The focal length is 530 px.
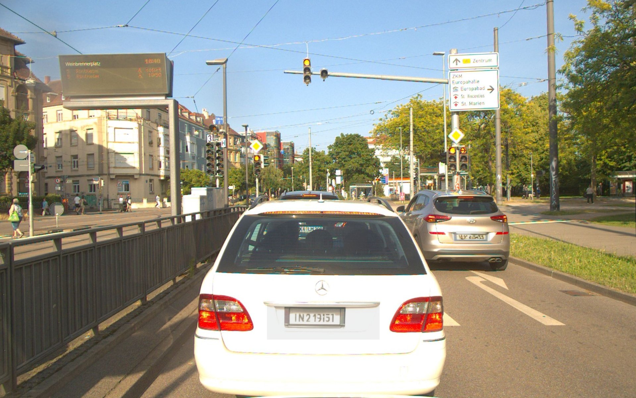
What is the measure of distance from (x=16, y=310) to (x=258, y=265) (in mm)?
1671

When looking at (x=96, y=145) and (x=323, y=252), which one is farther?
(x=96, y=145)

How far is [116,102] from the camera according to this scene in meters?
8.40

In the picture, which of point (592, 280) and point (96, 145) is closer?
point (592, 280)

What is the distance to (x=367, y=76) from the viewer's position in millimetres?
19226

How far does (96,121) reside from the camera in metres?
73.5

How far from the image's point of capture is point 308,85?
62.5 feet

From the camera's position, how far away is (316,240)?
11.2ft

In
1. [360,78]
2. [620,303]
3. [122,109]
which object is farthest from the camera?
[360,78]

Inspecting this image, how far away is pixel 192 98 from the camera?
2377 centimetres

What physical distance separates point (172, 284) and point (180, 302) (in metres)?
0.84

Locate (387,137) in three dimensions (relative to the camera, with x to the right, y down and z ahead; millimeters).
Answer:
(8472, -7319, 70322)

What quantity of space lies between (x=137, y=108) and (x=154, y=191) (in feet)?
243

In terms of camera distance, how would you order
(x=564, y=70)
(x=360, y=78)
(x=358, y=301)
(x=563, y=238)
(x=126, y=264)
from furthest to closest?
(x=564, y=70), (x=360, y=78), (x=563, y=238), (x=126, y=264), (x=358, y=301)

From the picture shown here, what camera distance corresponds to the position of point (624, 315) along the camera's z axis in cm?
699

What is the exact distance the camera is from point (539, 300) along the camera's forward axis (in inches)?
313

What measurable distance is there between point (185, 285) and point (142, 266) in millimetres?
1673

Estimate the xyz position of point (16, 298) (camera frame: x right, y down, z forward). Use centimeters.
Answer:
(-205, 65, 357)

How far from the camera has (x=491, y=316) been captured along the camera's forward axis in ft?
22.8

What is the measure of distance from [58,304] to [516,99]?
50.2 meters

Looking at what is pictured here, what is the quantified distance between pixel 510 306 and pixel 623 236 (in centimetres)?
945

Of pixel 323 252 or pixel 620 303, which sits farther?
pixel 620 303

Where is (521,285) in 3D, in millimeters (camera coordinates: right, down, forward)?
(3490, 1491, 9394)
